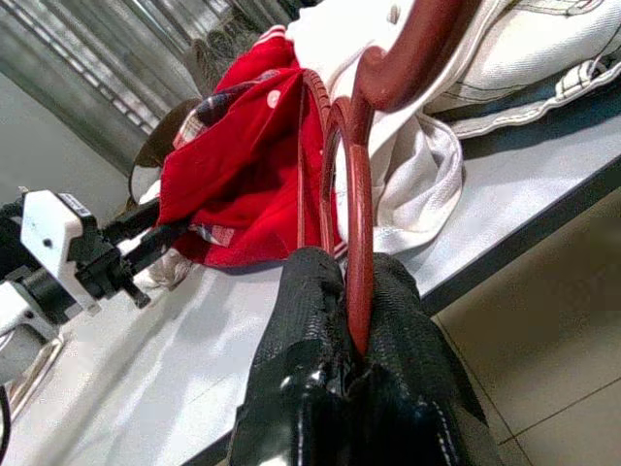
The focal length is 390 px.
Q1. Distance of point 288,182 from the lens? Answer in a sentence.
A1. The estimated depth of point 288,182 from the camera is 273 mm.

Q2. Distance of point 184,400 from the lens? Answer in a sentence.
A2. The estimated depth of point 184,400 from the camera is 252 mm.

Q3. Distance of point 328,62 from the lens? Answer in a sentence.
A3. The estimated depth of point 328,62 from the camera is 268 mm.

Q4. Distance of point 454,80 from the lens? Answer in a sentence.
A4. The estimated depth of point 454,80 from the camera is 215 mm.

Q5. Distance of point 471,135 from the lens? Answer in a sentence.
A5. The estimated depth of point 471,135 from the camera is 213 mm.

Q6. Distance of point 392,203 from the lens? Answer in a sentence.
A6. The estimated depth of point 392,203 from the camera is 209 mm.

